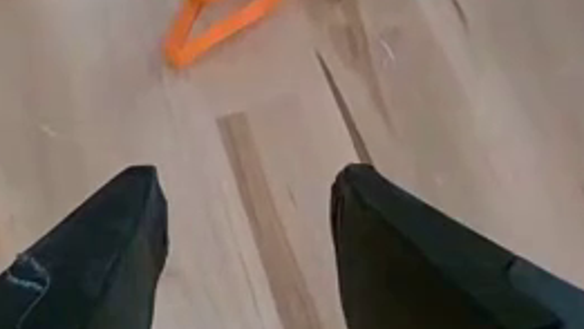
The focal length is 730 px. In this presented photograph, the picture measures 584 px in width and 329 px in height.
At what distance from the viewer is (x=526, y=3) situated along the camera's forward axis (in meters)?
0.281

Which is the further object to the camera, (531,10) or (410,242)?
(531,10)

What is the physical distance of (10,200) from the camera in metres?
0.259

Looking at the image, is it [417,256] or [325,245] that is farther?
[325,245]

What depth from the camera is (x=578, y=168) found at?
0.261 metres

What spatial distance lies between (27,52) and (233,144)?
0.304 ft

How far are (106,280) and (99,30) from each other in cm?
22.9

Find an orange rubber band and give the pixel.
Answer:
(220, 5)

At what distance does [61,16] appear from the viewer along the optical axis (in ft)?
0.930

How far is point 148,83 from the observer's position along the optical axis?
273mm

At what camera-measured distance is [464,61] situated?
0.898 feet

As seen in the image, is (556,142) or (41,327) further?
(556,142)

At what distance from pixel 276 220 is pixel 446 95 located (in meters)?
0.076

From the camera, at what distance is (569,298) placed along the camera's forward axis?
0.241ft

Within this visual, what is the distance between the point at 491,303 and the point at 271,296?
18.1cm

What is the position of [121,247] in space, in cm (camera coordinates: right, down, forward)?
(-1.8, 0.9, 7.7)

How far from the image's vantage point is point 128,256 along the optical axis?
0.077m

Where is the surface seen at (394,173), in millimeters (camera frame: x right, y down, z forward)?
(34, 2, 261)
